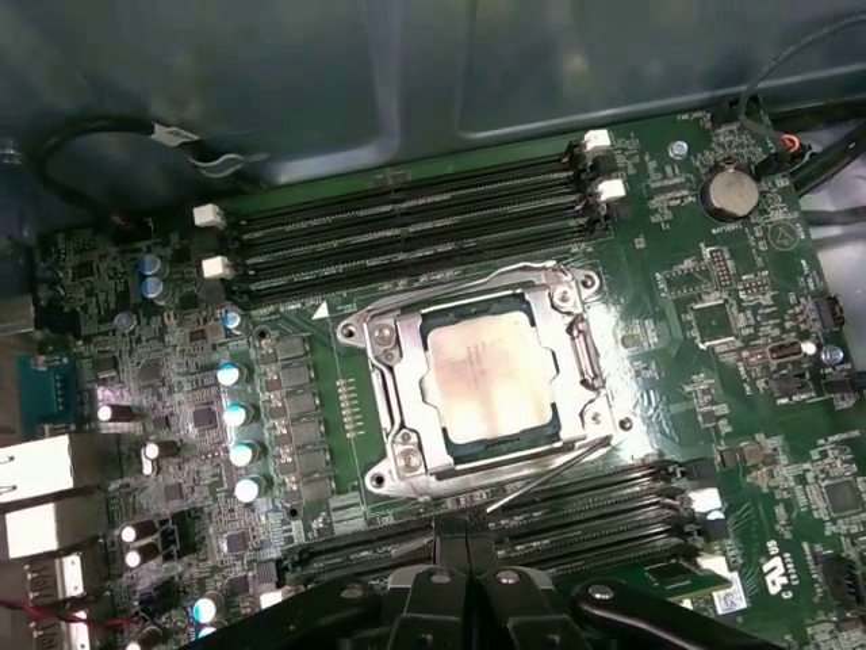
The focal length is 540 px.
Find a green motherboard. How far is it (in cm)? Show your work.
Position in the image: (713, 385)
Endpoints: (109, 492), (851, 367)
Size in the image = sqrt((851 - 109)^2 + (492 - 367)^2) = 752 px
True size: about 28.4 cm
Distance = focal length * true size / size in the image = 540 * 28.4 / 752 = 20.4 cm
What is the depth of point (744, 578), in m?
0.19
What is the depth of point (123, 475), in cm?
19.2
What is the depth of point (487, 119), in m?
0.20
